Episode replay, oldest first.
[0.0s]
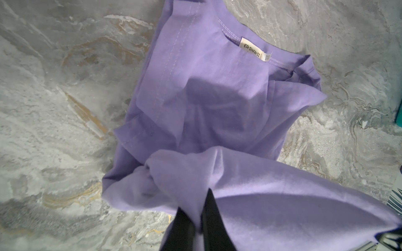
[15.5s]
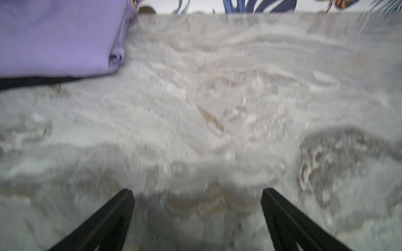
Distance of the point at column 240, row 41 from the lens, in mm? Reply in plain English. That's 268 millimeters.
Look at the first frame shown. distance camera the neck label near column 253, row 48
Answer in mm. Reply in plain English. About 180 millimeters.
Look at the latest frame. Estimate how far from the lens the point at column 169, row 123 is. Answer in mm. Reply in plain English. The point at column 169, row 123 sits about 164 millimeters away.
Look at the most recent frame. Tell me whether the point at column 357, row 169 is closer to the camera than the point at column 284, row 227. No
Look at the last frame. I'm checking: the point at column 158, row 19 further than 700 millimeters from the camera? No
